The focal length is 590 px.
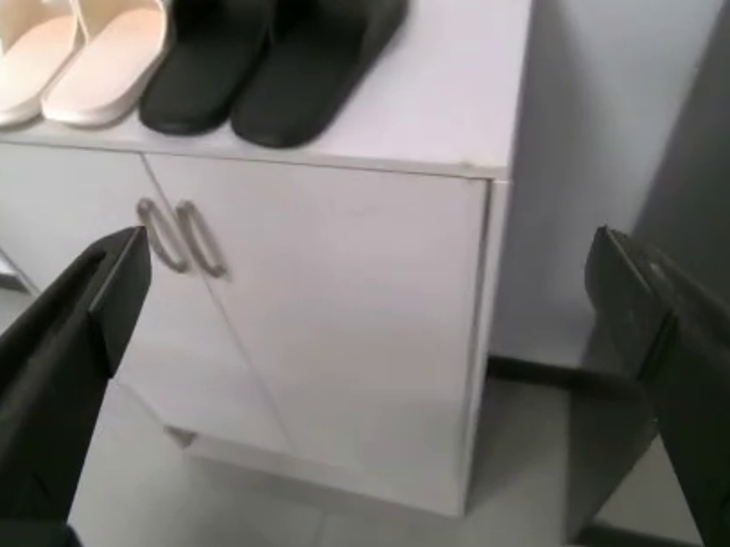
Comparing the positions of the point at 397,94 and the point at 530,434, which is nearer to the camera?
the point at 397,94

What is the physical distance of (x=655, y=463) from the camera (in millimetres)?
720

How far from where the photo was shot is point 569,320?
102.9 centimetres

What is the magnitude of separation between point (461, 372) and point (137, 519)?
79.6cm

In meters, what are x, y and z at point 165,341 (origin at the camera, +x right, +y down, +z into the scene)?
(-0.254, 0.087, 0.734)

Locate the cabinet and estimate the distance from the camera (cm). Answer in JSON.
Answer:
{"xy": [354, 295], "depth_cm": 55.4}

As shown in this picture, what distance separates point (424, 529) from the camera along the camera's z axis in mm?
1028

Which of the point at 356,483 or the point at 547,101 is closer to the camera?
the point at 547,101

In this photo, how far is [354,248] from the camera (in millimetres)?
499

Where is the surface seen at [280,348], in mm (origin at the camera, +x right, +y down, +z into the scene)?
(-98, 88, 676)

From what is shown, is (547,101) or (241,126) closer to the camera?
(241,126)

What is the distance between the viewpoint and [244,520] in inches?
41.94

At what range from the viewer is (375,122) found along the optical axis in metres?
0.440

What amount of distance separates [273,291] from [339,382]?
183mm

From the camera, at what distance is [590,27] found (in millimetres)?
626

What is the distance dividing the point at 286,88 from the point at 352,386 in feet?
1.253

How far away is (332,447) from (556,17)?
2.143 feet

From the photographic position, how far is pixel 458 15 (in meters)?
0.524
